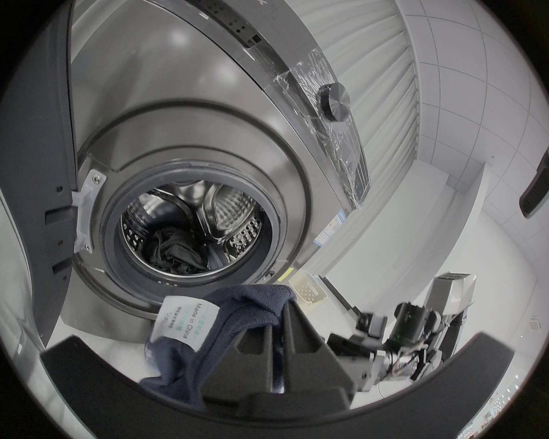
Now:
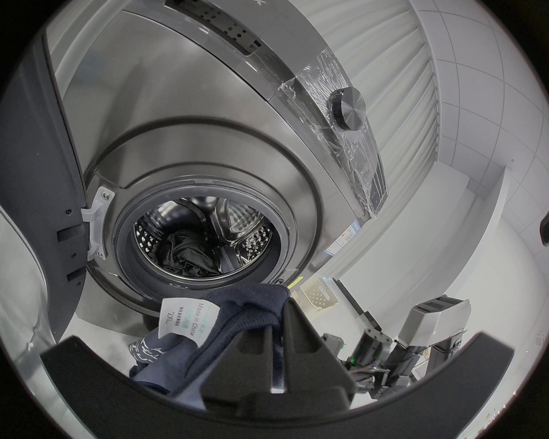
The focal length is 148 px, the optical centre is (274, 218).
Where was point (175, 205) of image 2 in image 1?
[161, 201]
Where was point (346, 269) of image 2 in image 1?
[331, 266]
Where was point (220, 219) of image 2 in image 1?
[207, 216]
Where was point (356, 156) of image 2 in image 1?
[342, 146]
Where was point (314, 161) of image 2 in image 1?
[304, 149]
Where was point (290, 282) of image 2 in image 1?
[281, 274]
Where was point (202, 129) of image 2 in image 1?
[202, 113]
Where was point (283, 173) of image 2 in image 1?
[275, 160]
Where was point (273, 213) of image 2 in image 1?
[265, 200]
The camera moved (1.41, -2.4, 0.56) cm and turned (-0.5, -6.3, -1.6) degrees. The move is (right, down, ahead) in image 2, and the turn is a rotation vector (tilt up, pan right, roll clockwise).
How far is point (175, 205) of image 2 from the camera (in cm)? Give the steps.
In image 1: (161, 201)
Lens distortion: too large to triangulate
Estimated depth ≈ 43.3 cm
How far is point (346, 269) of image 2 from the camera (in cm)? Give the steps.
In image 1: (331, 266)
Lens distortion: too large to triangulate
Estimated depth ≈ 228.4 cm
